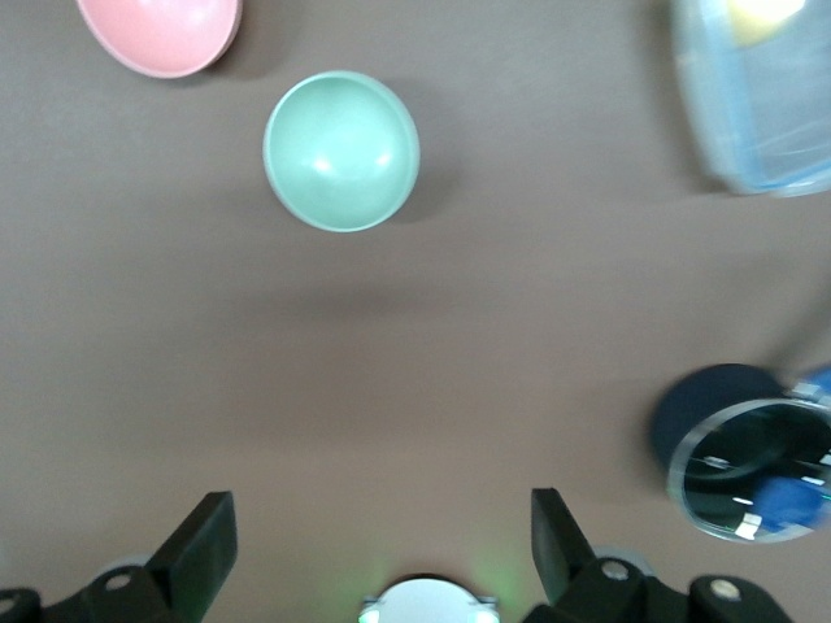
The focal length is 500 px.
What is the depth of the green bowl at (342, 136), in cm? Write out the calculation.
Actual size ≈ 13.7 cm
Edge pixels: (341, 72), (341, 231)
Size in the image = 231 - 72 = 159 px
Depth = focal length · actual size / size in the image = 500 · 13.7 / 159 = 43.1 cm
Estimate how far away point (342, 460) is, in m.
0.63
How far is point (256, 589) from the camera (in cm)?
72.3
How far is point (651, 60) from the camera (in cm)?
44.4
